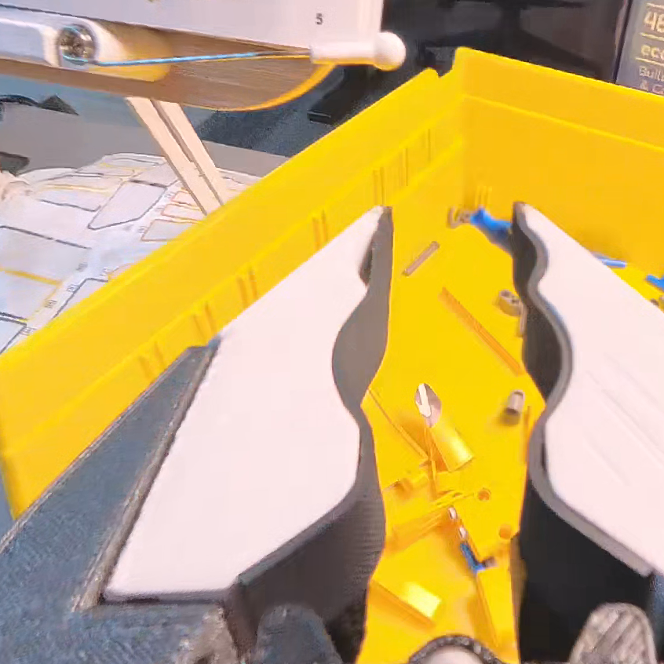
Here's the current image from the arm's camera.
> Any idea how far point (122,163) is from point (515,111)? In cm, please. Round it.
It's about 25 cm.
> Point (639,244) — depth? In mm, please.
About 331 mm from the camera.
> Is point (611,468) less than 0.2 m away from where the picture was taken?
Yes.
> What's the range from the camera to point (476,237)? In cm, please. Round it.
37 cm, roughly.
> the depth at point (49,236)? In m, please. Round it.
Its depth is about 0.38 m.
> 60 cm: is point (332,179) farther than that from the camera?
No.
